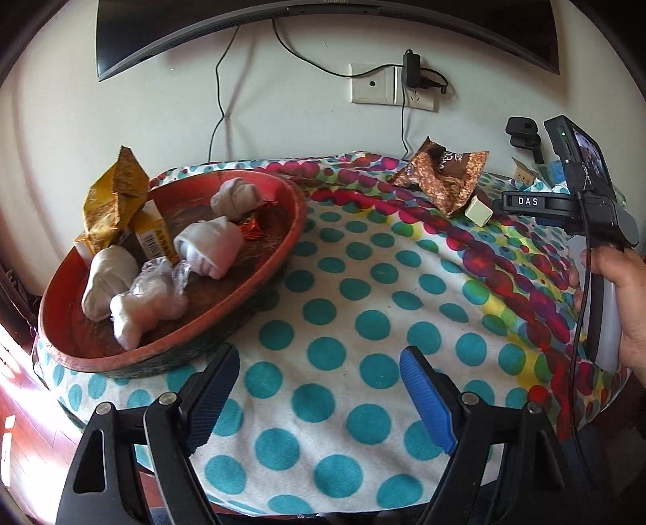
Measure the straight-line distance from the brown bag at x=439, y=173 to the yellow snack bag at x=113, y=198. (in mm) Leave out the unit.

375

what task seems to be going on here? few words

Tidying or sorting items on a table

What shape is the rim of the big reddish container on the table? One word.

round

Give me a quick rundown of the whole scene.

A table covered with a polka-dot cloth stands against a pale wall with outlets and a screen above it. A reddish bowl on the left holds white bundles and a gold wrapper, and a crumpled brown wrapper lies farther back on the table. Black gripper jaws with blue pads reach in from the bottom, and a hand holds another device at the right.

